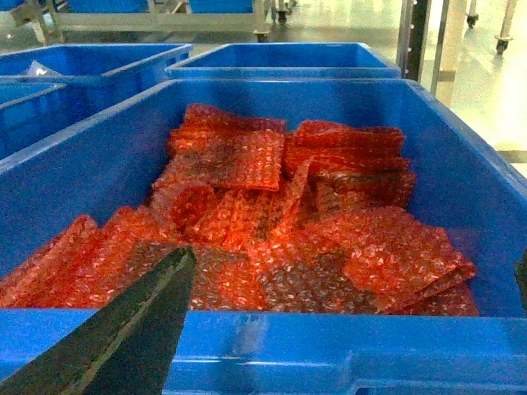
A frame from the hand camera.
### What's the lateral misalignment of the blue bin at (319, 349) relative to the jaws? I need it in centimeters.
0.8 cm left or so.

